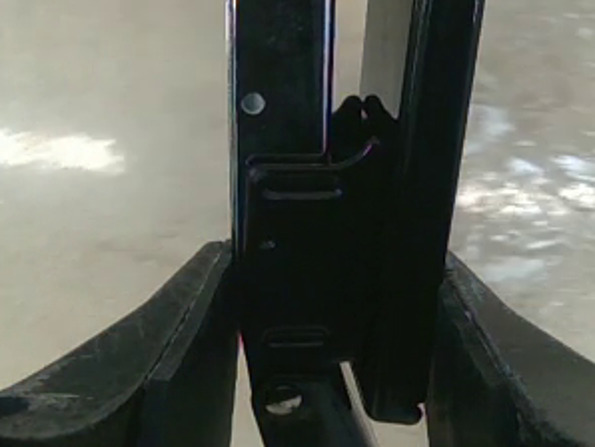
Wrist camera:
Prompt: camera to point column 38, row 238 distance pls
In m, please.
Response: about 0.204 m

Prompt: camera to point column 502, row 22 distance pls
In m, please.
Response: about 0.176 m

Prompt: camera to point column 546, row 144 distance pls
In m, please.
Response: about 0.186 m

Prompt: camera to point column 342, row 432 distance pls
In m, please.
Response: about 0.132 m

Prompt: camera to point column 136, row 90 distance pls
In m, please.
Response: about 0.188 m

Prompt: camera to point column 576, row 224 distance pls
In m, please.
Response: about 0.192 m

